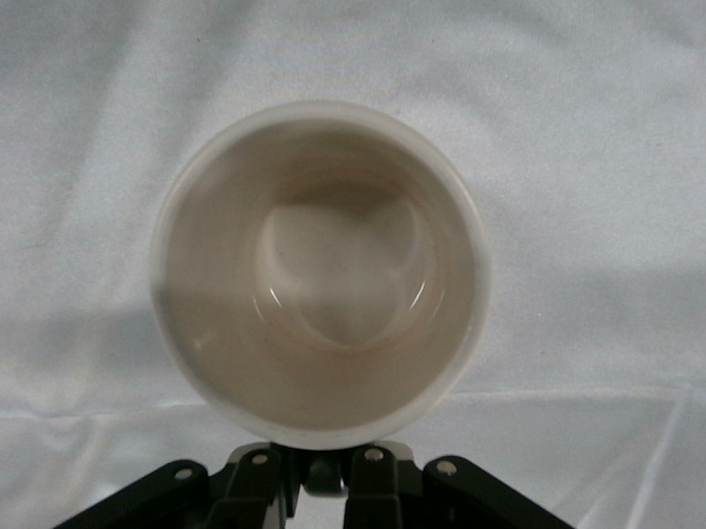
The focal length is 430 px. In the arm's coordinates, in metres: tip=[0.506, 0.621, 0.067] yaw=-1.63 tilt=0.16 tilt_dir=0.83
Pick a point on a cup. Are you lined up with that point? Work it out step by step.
Cup: pixel (320, 263)
Spot straight below the gripper: (327, 421)
Error right in the image ≈ -0.008 m
Error up in the image ≈ 0.061 m
Image right, in the arm's axes = (cos(yaw), sin(yaw)) = (cos(-1.63), sin(-1.63)) = (-0.059, -0.998)
Image up, in the arm's axes = (-sin(yaw), cos(yaw)) = (0.998, -0.059)
Move = error right × image right + error up × image up = -0.008 × (-0.059, -0.998) + 0.061 × (0.998, -0.059) = (0.061, 0.004) m
Target = tip + move = (0.506, 0.621) + (0.061, 0.004) = (0.567, 0.625) m
Length of the move = √(0.061² + 0.004²) = 0.061 m
Lined up (within 0.02 m)? 0.061 ≥ 0.02, so no
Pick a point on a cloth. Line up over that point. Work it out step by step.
Cloth: pixel (565, 107)
Spot straight below the gripper: (327, 421)
Error right in the image ≈ 0.110 m
Error up in the image ≈ 0.137 m
Image right, in the arm's axes = (cos(yaw), sin(yaw)) = (cos(-1.63), sin(-1.63)) = (-0.059, -0.998)
Image up, in the arm's axes = (-sin(yaw), cos(yaw)) = (0.998, -0.059)
Move = error right × image right + error up × image up = 0.110 × (-0.059, -0.998) + 0.137 × (0.998, -0.059) = (0.130, -0.118) m
Target = tip + move = (0.506, 0.621) + (0.130, -0.118) = (0.636, 0.503) m
Length of the move = √(0.130² + (-0.118)²) = 0.176 m
Already lined up (within 0.02 m)? 0.176 ≥ 0.02, so no
